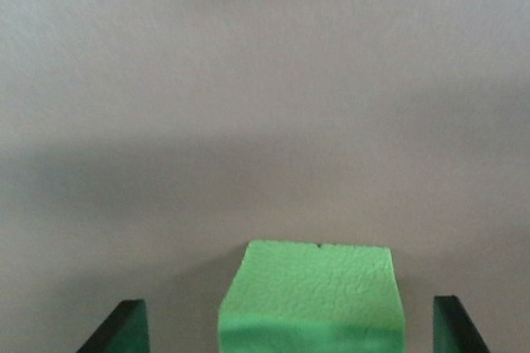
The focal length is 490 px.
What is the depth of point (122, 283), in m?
0.216
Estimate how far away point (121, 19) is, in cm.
19.6
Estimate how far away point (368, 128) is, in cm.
19.8
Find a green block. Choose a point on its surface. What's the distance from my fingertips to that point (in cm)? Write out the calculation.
Where the fingertips would meet: pixel (292, 303), depth: about 16.4 cm
Green block: pixel (312, 322), depth: about 15.1 cm
Ahead = object depth - fingertip depth = 15.1 - 16.4 = -1.3 cm
Right of the fingertips: about 0.7 cm
Down from the fingertips: about 0.1 cm
Distance = sqrt(ahead^2 + right^2 + down^2) = sqrt((-1.3)^2 + 0.7^2 + 0.1^2) = 1.5 cm
